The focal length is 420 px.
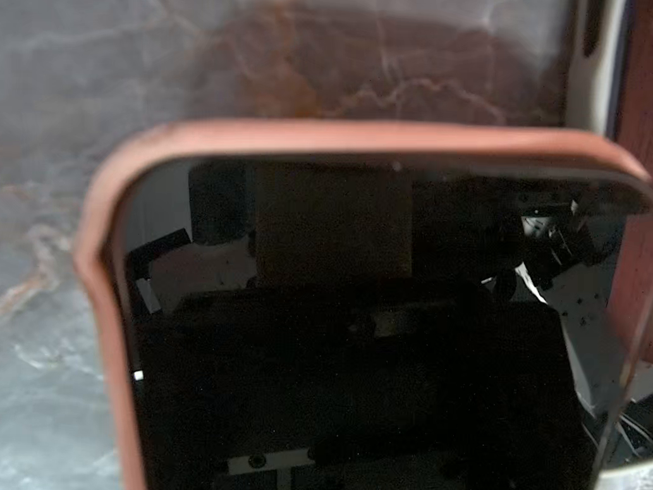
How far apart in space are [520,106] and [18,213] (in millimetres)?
81

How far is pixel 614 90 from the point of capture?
63mm

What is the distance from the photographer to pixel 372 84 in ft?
0.217

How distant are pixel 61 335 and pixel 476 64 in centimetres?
8.3

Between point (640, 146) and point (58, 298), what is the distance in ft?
0.337

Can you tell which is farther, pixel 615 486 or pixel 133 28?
pixel 615 486

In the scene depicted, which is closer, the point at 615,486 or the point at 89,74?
the point at 89,74

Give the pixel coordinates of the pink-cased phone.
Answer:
[361, 369]

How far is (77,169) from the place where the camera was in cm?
7.0

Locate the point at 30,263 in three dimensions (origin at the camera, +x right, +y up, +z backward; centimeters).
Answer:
(-4.8, -0.3, -7.6)

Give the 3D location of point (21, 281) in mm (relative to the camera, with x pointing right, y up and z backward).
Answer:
(-50, -6, -77)

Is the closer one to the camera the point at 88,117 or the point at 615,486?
the point at 88,117

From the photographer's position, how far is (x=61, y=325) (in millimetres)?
80

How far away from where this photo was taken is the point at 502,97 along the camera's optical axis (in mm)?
67

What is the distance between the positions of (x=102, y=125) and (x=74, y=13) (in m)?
0.013

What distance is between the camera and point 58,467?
0.094 meters

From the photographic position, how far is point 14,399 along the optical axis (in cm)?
8.6

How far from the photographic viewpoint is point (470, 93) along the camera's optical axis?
0.220 ft
